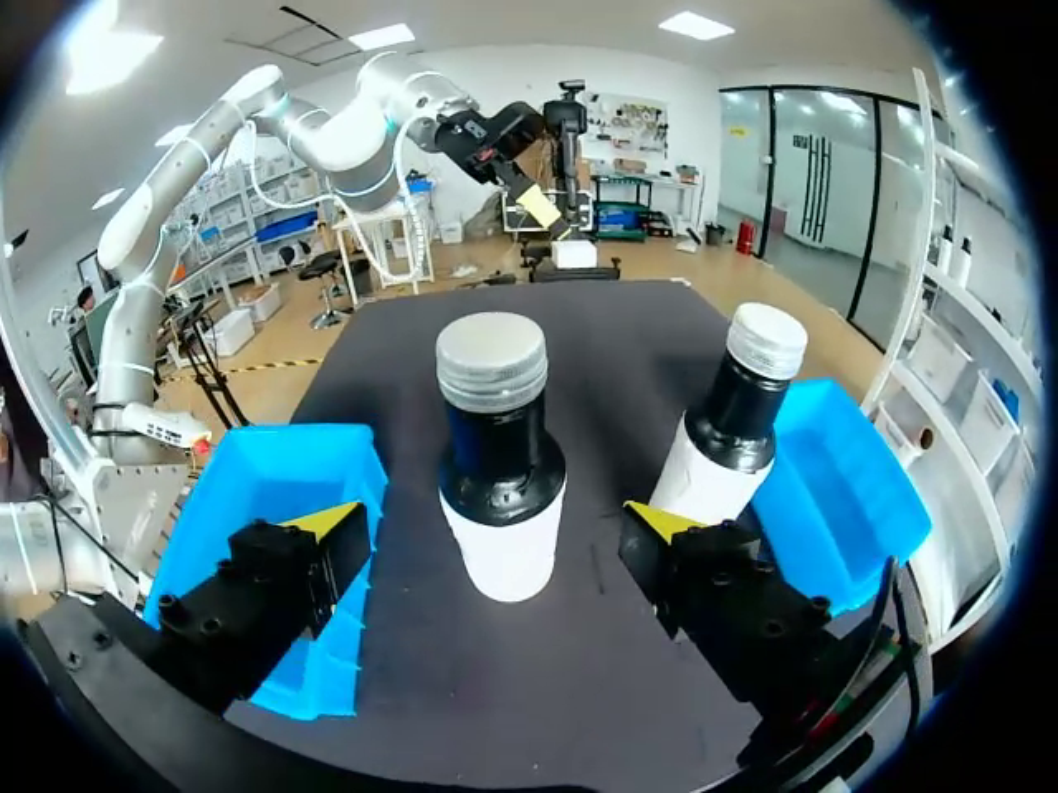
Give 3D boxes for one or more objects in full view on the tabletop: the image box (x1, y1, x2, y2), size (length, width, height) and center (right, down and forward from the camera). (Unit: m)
1. black and white bottle: [436, 312, 565, 603], [0.049, 0.049, 0.196], [-0.011, 0.064, 0.170] m

